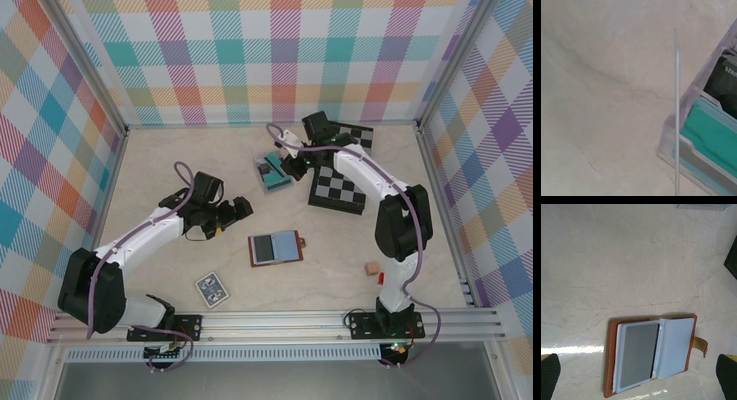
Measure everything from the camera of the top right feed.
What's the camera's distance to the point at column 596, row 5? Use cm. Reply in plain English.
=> From where the picture was taken, the point at column 596, row 5 is about 31.0 centimetres away.
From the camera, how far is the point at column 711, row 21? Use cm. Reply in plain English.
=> The point at column 711, row 21 is at a depth of 28.1 centimetres.
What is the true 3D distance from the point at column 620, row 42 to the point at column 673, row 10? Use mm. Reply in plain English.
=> Straight-line distance, the point at column 620, row 42 to the point at column 673, row 10: 57 millimetres.
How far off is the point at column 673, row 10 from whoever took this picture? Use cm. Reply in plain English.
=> The point at column 673, row 10 sits 29.2 centimetres from the camera.
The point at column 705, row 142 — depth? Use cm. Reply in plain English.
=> The point at column 705, row 142 appears at a camera distance of 21.5 centimetres.
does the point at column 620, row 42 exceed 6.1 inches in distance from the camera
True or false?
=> True
